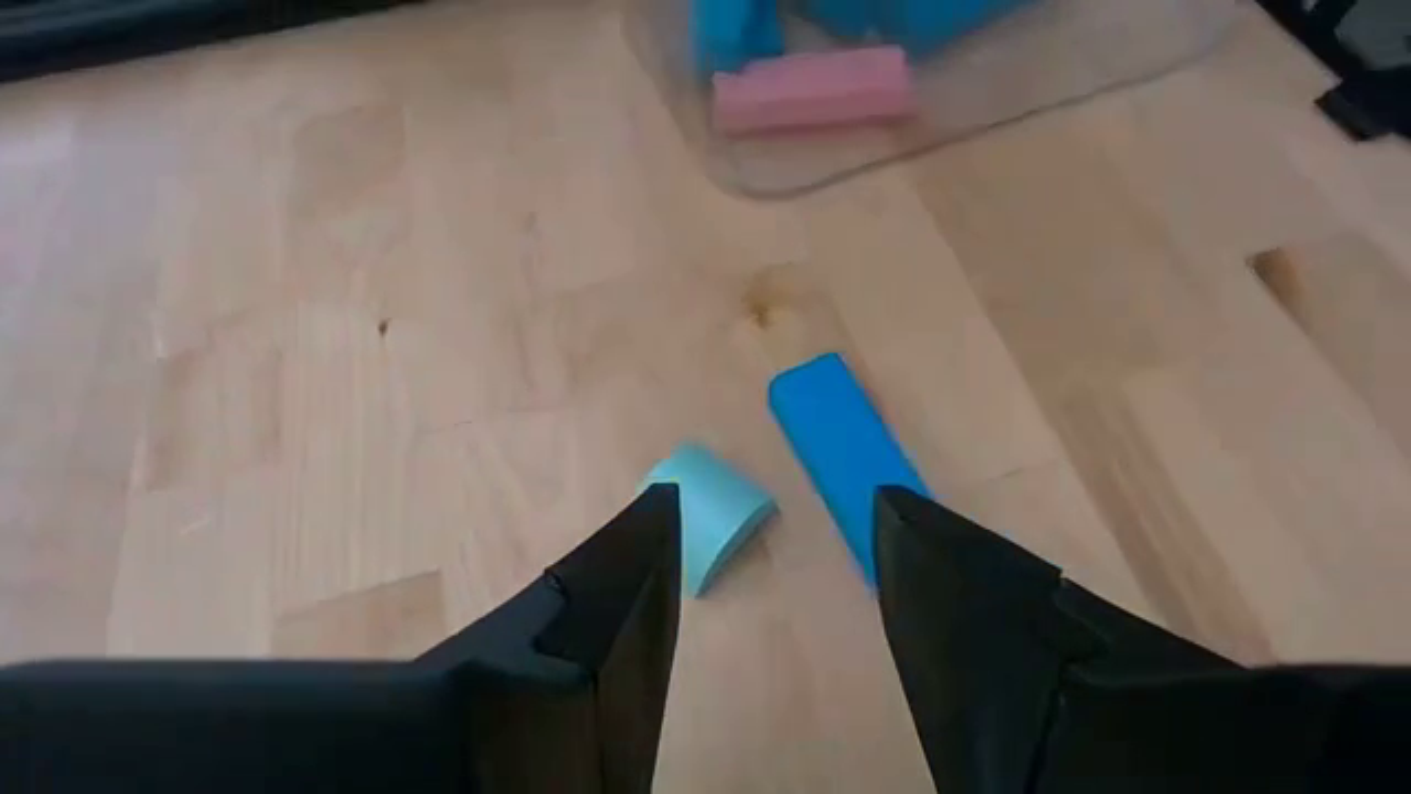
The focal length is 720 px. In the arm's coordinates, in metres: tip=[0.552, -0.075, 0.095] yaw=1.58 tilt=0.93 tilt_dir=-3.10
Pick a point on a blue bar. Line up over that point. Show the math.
Blue bar: at (849, 462)
Spot straight below the gripper: (767, 673)
Error right in the picture: about 0.024 m
Error up in the picture: about 0.053 m
Picture right, in the arm's axes = (cos(yaw), sin(yaw)) = (cos(1.58), sin(1.58)) = (-0.009, 1.000)
Picture up, in the arm's axes = (-sin(yaw), cos(yaw)) = (-1.000, -0.009)
Move = error right * picture right + error up * picture up = 0.024 * (-0.009, 1.000) + 0.053 * (-1.000, -0.009) = (-0.053, 0.024) m
New position = tip + move = (0.552, -0.075) + (-0.053, 0.024) = (0.499, -0.051) m
Distance to move = sqrt((-0.053)^2 + 0.024^2) = 0.058 m
Lined up already (within 0.02 m)? 0.058 >= 0.02, so no
